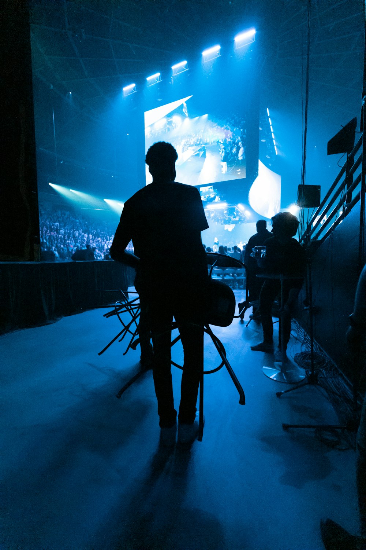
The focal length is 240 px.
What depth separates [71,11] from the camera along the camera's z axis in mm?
7805

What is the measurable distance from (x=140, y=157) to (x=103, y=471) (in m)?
15.4

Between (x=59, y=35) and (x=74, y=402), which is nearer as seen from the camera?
(x=74, y=402)

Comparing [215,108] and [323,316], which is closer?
[323,316]

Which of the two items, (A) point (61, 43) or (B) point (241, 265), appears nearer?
(B) point (241, 265)

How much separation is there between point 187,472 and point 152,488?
0.18 metres

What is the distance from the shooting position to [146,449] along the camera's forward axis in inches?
51.6

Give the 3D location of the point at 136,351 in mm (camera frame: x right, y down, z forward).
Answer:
(-556, 912, 2846)

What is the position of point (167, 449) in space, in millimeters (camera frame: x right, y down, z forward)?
(-84, 965, 1314)

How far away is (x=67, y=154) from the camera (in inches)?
542

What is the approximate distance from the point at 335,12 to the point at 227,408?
12.4 meters

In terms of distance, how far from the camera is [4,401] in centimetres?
180

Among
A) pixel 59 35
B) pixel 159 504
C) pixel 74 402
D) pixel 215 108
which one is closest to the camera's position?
pixel 159 504

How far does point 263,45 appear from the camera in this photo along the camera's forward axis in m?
9.86

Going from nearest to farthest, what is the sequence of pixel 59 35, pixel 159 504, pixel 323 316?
pixel 159 504
pixel 323 316
pixel 59 35

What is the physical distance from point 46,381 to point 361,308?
2.37 m

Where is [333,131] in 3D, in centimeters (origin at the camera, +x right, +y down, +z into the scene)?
(938, -891, 1473)

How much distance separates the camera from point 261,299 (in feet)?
9.34

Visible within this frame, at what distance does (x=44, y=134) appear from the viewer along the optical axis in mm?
11703

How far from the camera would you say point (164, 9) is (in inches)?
330

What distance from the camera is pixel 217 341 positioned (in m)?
1.28

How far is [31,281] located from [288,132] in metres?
18.1

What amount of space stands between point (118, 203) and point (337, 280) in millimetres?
18528
